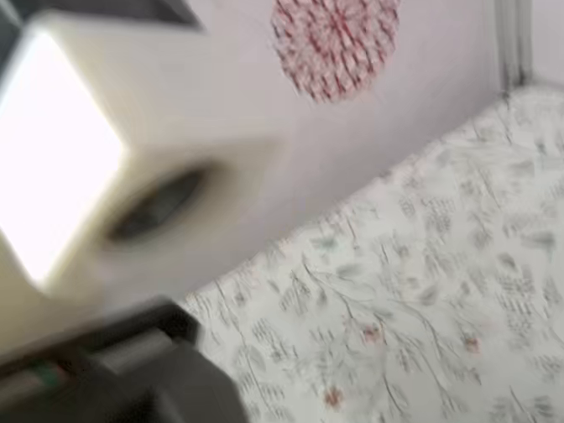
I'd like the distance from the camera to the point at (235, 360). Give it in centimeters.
About 55.2 centimeters.
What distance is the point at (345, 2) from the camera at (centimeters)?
About 70.2 centimeters.
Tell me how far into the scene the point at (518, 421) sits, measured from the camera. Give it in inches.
About 15.9 inches.
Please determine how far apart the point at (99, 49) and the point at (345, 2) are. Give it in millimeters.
About 676 millimeters.
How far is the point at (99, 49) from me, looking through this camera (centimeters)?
About 6.7 centimeters.
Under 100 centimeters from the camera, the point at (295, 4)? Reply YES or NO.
YES.
